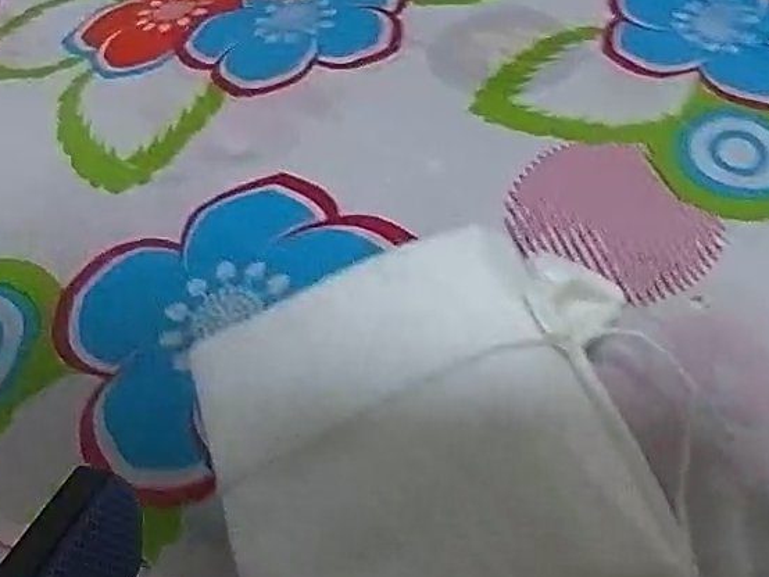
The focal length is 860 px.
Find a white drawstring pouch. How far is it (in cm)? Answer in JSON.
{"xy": [455, 536], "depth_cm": 12.8}
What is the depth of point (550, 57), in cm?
25.7
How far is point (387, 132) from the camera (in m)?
0.23
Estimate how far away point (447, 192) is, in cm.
21.6
